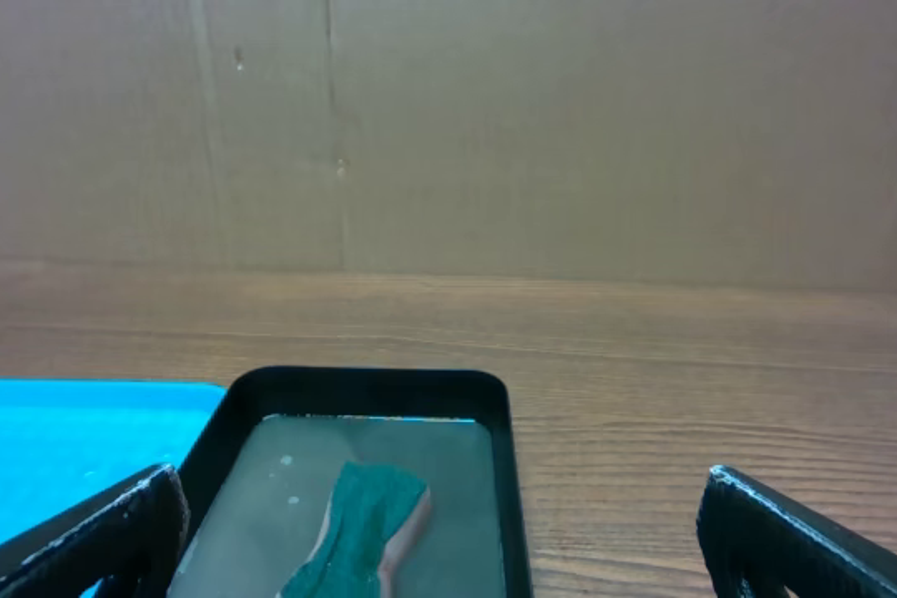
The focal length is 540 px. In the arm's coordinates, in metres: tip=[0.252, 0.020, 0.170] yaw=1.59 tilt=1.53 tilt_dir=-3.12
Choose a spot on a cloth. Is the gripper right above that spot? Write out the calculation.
Cloth: at (362, 524)
Spot straight below the gripper: below the image
Error right in the image ≈ -0.040 m
Error up in the image ≈ 0.124 m
Image right, in the arm's axes = (cos(yaw), sin(yaw)) = (cos(1.59), sin(1.59)) = (-0.019, 1.000)
Image up, in the arm's axes = (-sin(yaw), cos(yaw)) = (-1.000, -0.019)
Move = error right × image right + error up × image up = -0.040 × (-0.019, 1.000) + 0.124 × (-1.000, -0.019) = (-0.123, -0.042) m
New position = tip + move = (0.252, 0.020) + (-0.123, -0.042) = (0.129, -0.022) m
Length of the move = √((-0.123)² + (-0.042)²) = 0.130 m
Lined up (within 0.02 m)? 0.130 ≥ 0.02, so no
